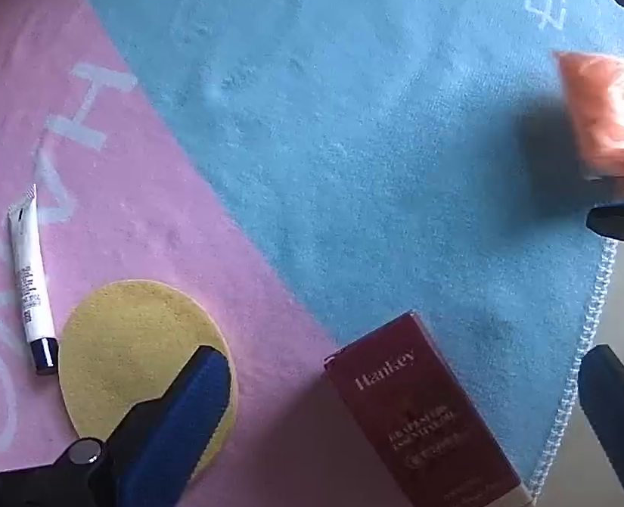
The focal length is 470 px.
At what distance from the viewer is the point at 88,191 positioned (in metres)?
0.177

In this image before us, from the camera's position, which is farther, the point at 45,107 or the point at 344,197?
the point at 45,107

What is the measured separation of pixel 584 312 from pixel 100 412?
17.1cm

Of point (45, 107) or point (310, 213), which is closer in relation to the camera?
point (310, 213)

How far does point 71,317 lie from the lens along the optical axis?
0.515 ft

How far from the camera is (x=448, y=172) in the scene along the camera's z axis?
0.149 m

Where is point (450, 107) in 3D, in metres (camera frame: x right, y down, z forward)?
(0.047, -0.052, 0.153)

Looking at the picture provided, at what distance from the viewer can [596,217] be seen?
105 mm

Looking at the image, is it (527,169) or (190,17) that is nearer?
(527,169)

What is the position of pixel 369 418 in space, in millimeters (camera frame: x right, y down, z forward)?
(13, 40, 107)

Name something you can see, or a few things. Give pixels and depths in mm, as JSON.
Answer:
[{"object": "white tube", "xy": [28, 284], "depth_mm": 165}, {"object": "maroon box", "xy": [425, 427], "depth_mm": 103}]

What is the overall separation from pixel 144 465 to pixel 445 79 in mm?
151

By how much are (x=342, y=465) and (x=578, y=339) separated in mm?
87

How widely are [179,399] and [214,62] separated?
0.439 feet

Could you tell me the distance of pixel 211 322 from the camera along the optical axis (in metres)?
0.149

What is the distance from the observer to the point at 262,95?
0.168m

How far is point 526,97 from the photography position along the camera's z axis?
148 mm

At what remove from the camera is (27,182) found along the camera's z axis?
7.34 inches
